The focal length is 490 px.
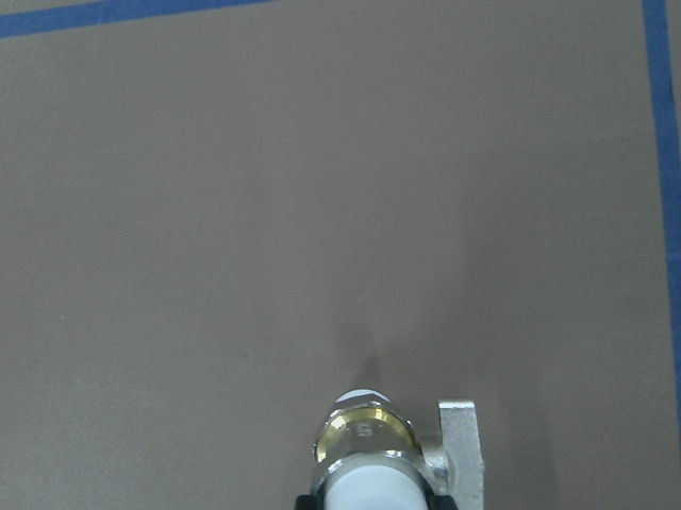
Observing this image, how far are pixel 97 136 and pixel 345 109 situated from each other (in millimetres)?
114

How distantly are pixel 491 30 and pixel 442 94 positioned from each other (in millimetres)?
35

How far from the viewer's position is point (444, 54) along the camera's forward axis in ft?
0.72

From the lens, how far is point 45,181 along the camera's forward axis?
22.7cm

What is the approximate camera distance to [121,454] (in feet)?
0.77

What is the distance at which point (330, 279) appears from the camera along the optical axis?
8.97 inches

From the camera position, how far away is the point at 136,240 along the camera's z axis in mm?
228

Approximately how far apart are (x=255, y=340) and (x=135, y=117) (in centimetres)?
11.6

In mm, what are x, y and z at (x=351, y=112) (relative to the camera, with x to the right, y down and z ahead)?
(5, -65, 223)

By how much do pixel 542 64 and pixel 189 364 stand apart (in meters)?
0.21

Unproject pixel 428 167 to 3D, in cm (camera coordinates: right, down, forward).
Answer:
(4.0, -4.1, 22.4)

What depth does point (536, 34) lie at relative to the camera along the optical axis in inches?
8.62

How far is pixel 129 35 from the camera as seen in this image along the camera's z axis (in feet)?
0.73

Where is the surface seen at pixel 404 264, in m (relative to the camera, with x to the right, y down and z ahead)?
(0.030, 0.003, 0.227)

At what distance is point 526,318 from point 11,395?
9.67 inches

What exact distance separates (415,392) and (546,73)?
15.6 cm

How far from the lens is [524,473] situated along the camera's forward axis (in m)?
0.23

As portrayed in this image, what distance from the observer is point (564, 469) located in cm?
23.1
